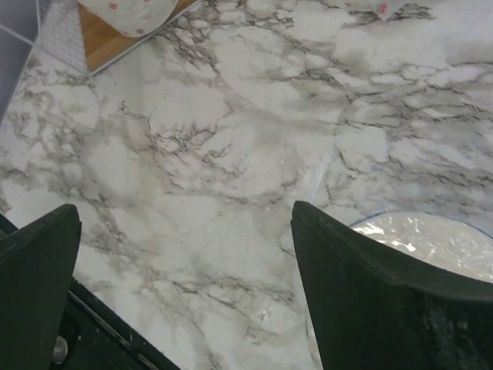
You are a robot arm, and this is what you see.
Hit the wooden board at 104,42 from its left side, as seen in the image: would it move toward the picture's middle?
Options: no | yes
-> yes
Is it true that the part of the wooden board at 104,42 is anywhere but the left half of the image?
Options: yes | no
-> no
